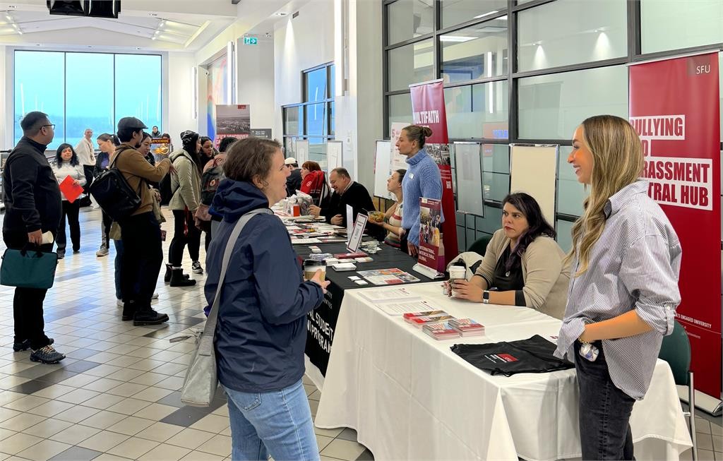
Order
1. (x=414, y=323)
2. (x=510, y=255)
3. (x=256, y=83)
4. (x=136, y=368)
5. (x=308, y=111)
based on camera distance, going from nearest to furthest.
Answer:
(x=414, y=323) → (x=510, y=255) → (x=136, y=368) → (x=308, y=111) → (x=256, y=83)

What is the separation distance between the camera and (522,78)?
221 inches

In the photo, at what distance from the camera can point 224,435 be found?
337 cm

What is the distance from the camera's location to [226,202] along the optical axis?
6.29 feet

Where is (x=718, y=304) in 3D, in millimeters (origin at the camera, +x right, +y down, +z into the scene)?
(1888, 392, 3453)

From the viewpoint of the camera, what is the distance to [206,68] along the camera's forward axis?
1947cm

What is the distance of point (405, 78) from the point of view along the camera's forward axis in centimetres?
782

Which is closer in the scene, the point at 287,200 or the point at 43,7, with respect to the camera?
the point at 287,200

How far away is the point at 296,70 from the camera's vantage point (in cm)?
1127

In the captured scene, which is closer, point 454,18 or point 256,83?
point 454,18

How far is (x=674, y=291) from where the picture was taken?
1.77 meters

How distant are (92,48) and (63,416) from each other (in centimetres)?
1883

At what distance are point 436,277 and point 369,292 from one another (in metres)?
0.52

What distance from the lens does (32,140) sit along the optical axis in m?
4.38

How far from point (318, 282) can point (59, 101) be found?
21.4m

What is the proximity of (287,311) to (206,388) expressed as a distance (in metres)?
0.34

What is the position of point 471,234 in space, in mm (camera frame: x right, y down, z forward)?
(1072, 34, 6375)

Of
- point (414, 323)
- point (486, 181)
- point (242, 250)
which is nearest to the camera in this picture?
point (242, 250)

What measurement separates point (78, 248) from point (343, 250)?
595cm

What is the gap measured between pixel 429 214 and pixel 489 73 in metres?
2.92

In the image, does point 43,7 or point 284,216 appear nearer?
point 284,216

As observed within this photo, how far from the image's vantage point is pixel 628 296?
1.86 metres

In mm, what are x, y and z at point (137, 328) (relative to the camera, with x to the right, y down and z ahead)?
(-1855, 812, 5402)
